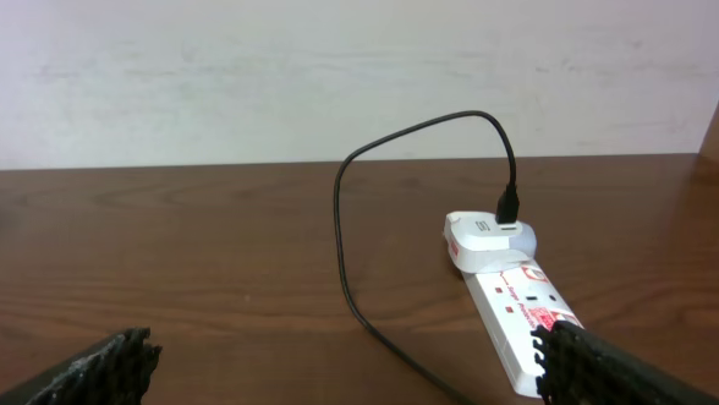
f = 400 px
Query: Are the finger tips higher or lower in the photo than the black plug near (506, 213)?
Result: Lower
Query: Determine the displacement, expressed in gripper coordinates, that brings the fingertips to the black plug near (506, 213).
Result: Right 14.5 centimetres; down 6.6 centimetres; forward 24.1 centimetres
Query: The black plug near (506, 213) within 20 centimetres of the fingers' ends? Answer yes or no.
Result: No
